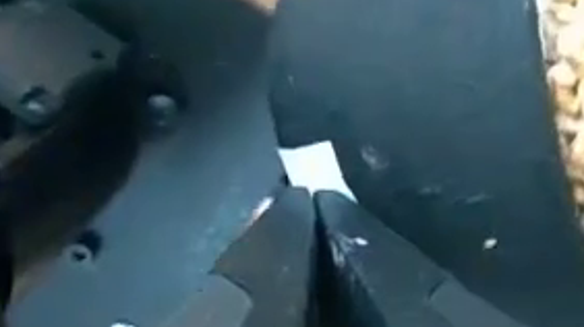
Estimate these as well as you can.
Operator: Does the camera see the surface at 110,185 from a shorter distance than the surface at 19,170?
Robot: no
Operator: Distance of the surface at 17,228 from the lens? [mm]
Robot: 129 mm
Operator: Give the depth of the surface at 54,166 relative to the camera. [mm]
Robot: 135 mm
